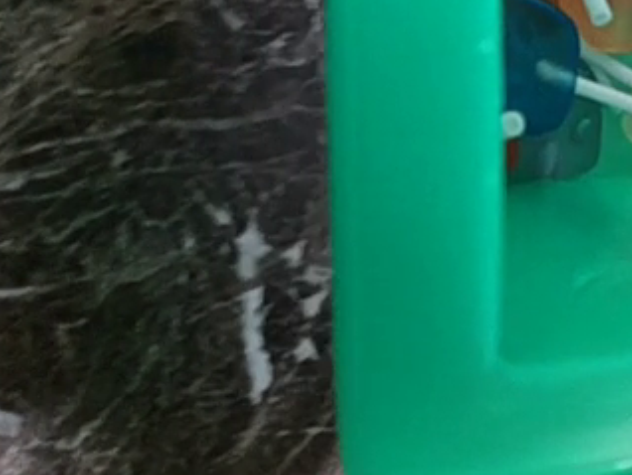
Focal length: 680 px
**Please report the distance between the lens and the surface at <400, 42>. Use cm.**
4.1 centimeters.

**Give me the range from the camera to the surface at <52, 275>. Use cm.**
11.0 centimeters.

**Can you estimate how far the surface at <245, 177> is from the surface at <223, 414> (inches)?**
1.9 inches.

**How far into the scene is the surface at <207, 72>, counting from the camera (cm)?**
12.3 centimeters.

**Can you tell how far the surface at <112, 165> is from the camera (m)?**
0.114 meters.

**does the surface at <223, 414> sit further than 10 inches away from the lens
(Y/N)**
N.

